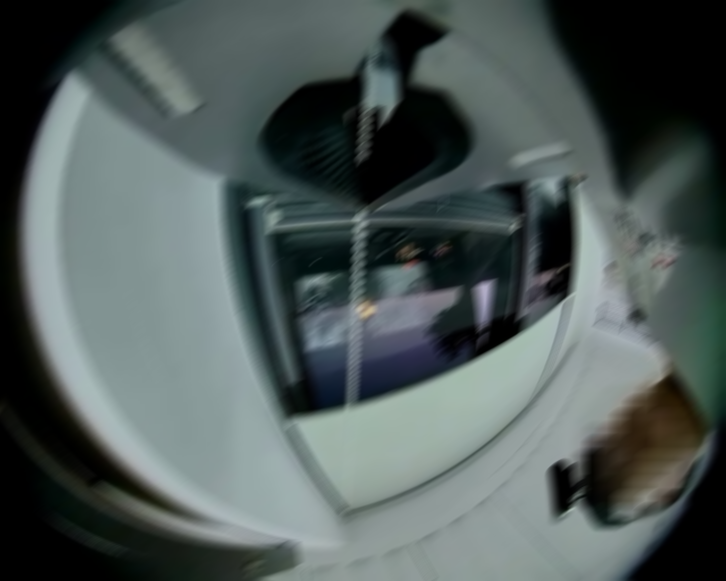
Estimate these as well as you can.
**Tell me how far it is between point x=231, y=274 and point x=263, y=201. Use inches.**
5.5

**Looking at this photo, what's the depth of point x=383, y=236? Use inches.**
14.5

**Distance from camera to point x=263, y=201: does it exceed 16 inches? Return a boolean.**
false

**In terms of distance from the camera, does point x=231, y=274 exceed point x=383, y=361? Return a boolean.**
false

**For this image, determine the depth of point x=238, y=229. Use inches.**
9.4

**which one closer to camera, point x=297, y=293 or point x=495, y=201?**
point x=297, y=293

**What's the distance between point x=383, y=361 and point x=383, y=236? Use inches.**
12.8

